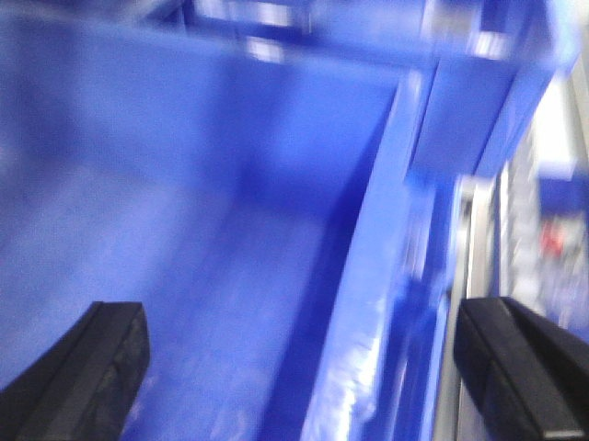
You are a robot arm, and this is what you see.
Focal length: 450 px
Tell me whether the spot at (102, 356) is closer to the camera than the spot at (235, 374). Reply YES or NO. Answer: YES
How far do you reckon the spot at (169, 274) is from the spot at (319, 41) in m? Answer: 0.255
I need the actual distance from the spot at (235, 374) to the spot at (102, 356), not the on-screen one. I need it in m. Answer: 0.254
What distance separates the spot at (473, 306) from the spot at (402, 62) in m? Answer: 0.345
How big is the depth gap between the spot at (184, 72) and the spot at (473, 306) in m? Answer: 0.259
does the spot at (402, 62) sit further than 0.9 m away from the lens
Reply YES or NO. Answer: NO
